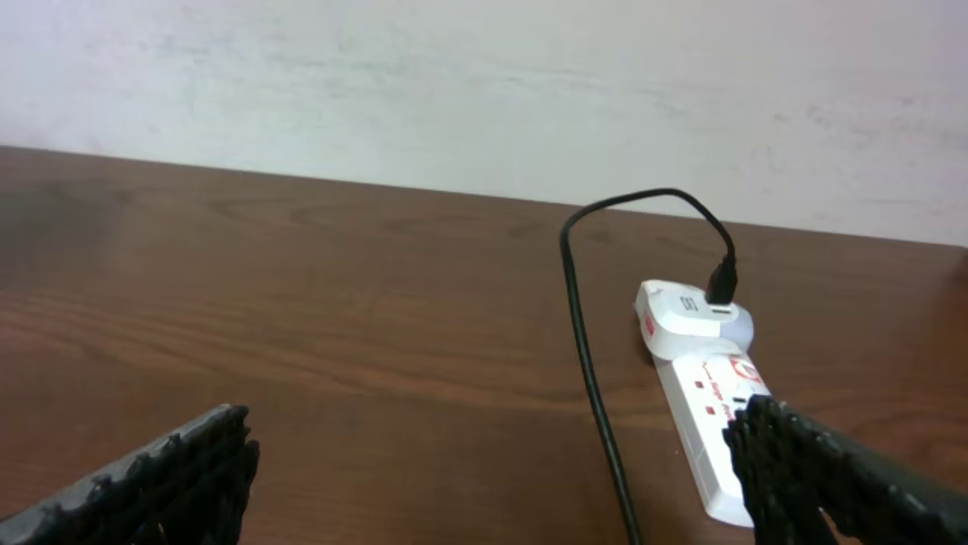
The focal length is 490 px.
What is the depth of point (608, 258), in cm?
50.0
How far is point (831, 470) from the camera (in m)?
0.071
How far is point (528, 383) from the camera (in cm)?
34.2
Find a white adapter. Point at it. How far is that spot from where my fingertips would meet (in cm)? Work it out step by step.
Where the fingertips would meet: at (478, 450), depth ≈ 9.5 cm
White adapter: at (698, 333), depth ≈ 32.5 cm
Ahead = object depth - fingertip depth = 32.5 - 9.5 = 23.0 cm
Right of the fingertips ≈ 14.6 cm
Down from the fingertips ≈ 0.7 cm
Total distance = √(ahead² + right² + down²) = √(23.0² + 14.6² + 0.7²) = 27.3 cm
